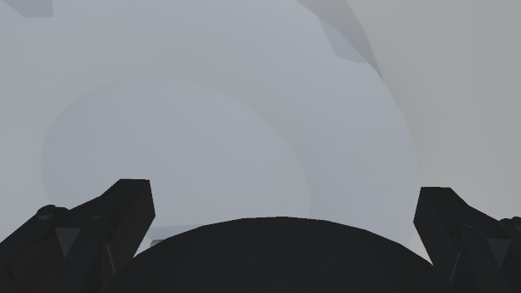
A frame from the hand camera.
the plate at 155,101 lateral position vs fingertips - left by 2.3 in
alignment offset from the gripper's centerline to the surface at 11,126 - left by 5.0 in / up by 0.3 in
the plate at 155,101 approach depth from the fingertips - 1.7 in
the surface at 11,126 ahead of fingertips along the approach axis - 1.6 in
